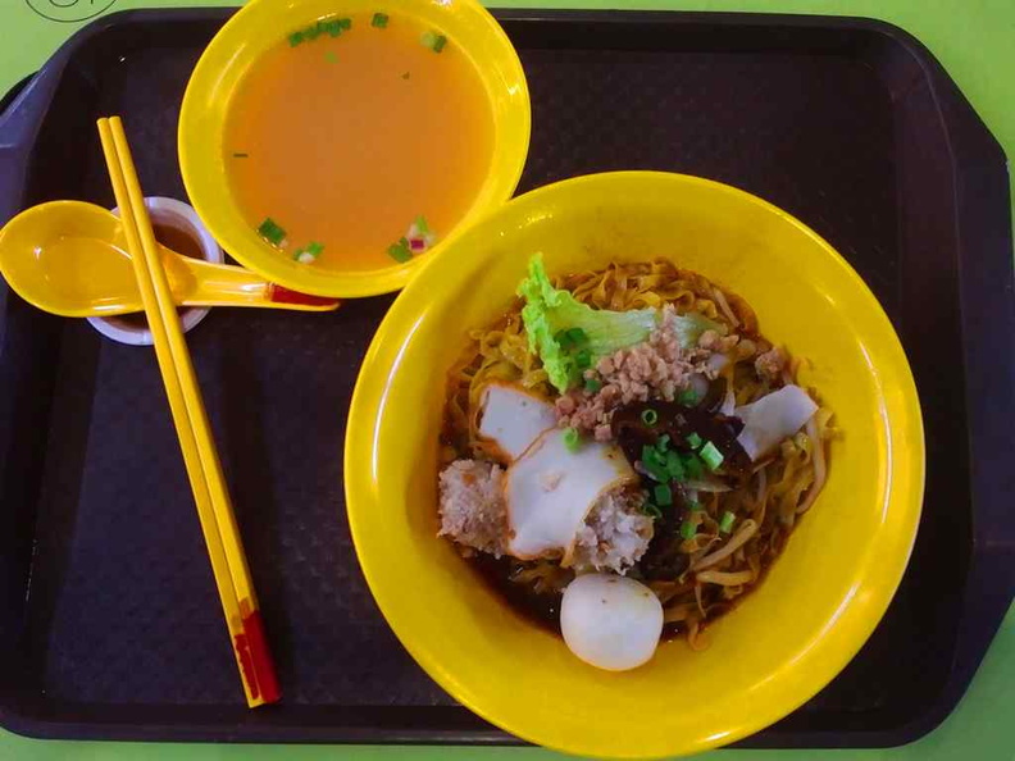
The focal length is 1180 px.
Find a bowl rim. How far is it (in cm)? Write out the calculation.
Location: (866, 575)
Edge pixels: (349, 417), (907, 550)
Apparent size = sqrt((907 - 349)^2 + (550 - 417)^2) = 574 px
True size ≈ 21.5 cm
Depth = focal length * true size / apparent size = 1180 * 21.5 / 574 = 44.2 cm
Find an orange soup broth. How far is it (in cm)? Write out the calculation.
Location: (359, 140)
Edge pixels: (228, 171), (490, 109)
Apparent size = sqrt((490 - 228)^2 + (171 - 109)^2) = 269 px
True size ≈ 12.1 cm
Depth = focal length * true size / apparent size = 1180 * 12.1 / 269 = 53.1 cm
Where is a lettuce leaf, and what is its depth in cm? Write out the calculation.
Location: (590, 320)
Edge pixels: (523, 318), (720, 328)
Apparent size = sqrt((720 - 523)^2 + (328 - 318)^2) = 197 px
True size ≈ 7.8 cm
Depth = focal length * true size / apparent size = 1180 * 7.8 / 197 = 46.7 cm
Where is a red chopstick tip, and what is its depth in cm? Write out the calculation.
Location: (260, 659)
Edge pixels: (250, 614), (272, 702)
Apparent size = sqrt((272 - 250)^2 + (702 - 614)^2) = 91 px
True size ≈ 3.8 cm
Depth = focal length * true size / apparent size = 1180 * 3.8 / 91 = 49.3 cm
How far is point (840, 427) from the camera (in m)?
0.470
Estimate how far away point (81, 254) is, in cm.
52.8
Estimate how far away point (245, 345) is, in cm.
53.3
